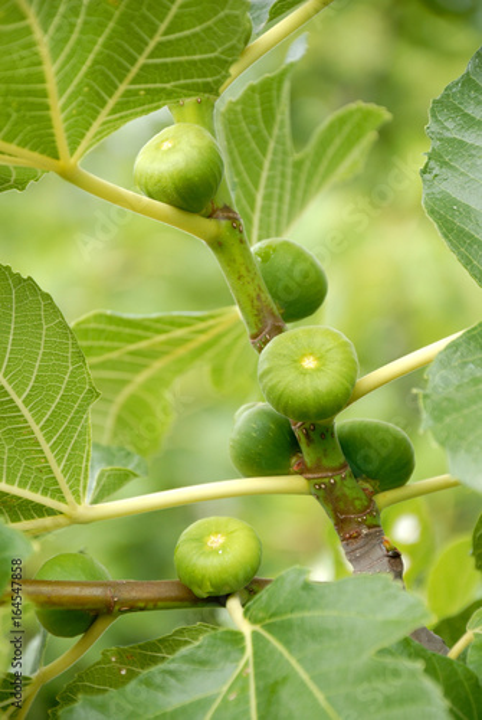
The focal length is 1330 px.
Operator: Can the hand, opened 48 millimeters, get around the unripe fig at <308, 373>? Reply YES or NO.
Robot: YES.
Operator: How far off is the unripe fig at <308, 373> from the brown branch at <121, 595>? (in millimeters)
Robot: 113 millimeters.
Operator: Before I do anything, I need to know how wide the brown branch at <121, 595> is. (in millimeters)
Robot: 12 millimeters.
